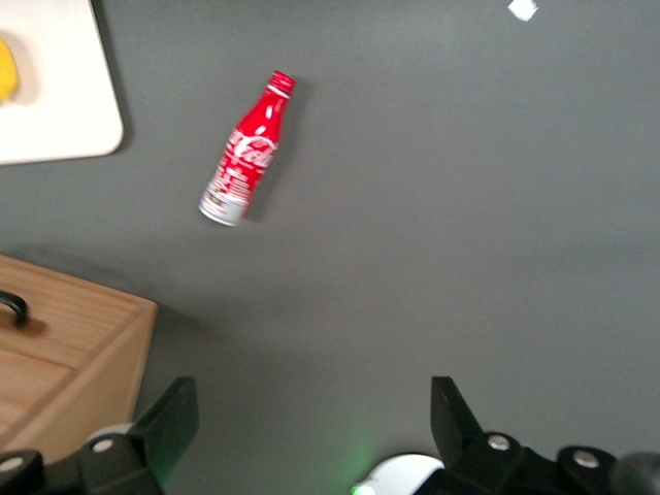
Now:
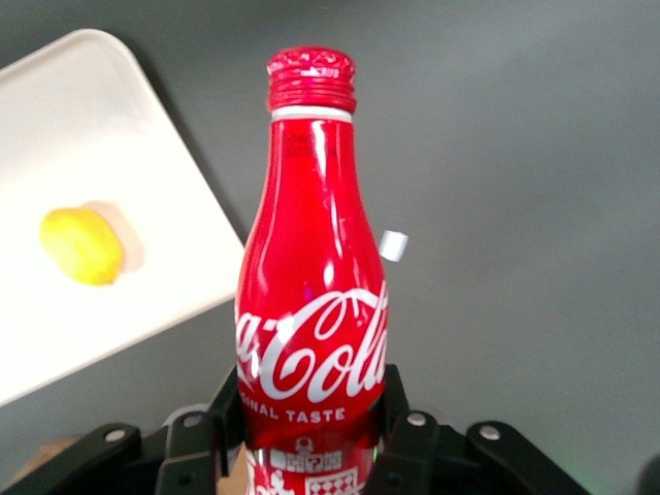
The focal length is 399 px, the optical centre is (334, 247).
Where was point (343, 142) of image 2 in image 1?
moved
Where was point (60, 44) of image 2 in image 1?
out of view
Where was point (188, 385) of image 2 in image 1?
[44, 220]
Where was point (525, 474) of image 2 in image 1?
on the gripper
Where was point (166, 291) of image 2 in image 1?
[48, 131]
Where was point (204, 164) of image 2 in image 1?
[110, 38]
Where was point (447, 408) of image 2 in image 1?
[254, 319]
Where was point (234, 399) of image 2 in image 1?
on the gripper
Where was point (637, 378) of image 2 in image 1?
[414, 350]
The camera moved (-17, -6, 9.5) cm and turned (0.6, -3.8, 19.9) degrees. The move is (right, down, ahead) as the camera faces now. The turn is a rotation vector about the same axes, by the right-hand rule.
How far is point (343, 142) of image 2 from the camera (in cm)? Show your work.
Same point in image 1: it moved, so can't triangulate
Depth by eye ≈ 11.8 cm
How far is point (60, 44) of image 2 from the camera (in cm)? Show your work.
Same point in image 1: out of view, so can't triangulate
Depth by eye ≈ 34.0 cm
